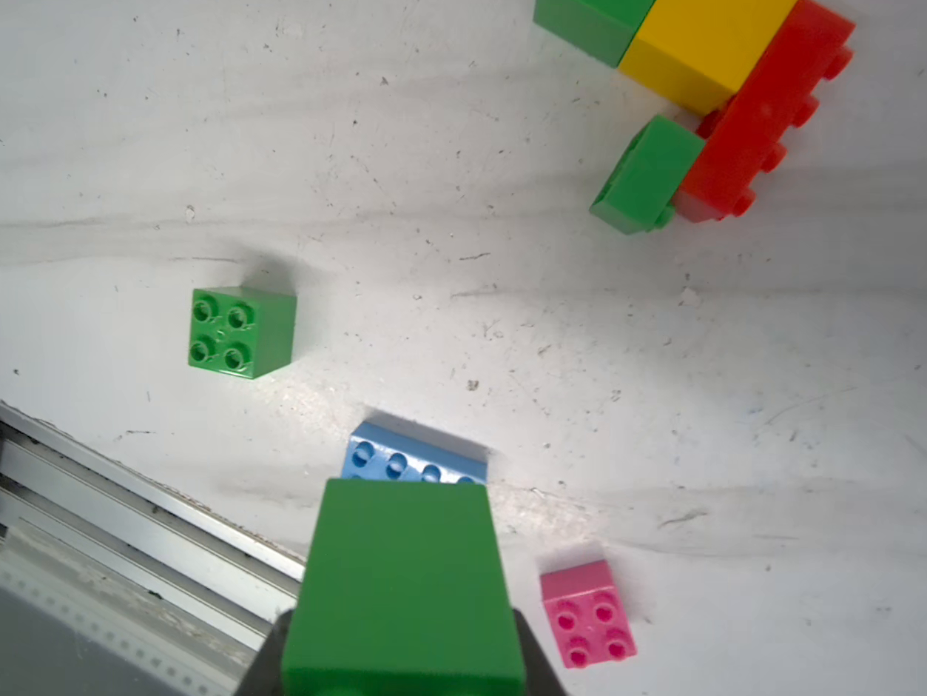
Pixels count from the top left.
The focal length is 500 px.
Operator: If a background remover erased everything farther away than the nearer of the loose green brick at <240, 332> and the green cube at <403, 562>, would the loose green brick at <240, 332> be erased?
[A] yes
[B] no
Robot: [A]
Operator: If you stuck a marker halfway between the loose green brick at <240, 332> and the green cube at <403, 562>, which side of the marker would the green cube at <403, 562> be on, right or left?
[A] left
[B] right
Robot: [B]
Operator: Would denying that the green cube at <403, 562> is to the left of the loose green brick at <240, 332> be a mistake?
[A] yes
[B] no
Robot: [B]
Operator: To make the loose green brick at <240, 332> as far from the camera as the green cube at <403, 562>, which way would the loose green brick at <240, 332> need to move, away from the camera or toward the camera?
[A] away from the camera
[B] toward the camera
Robot: [B]
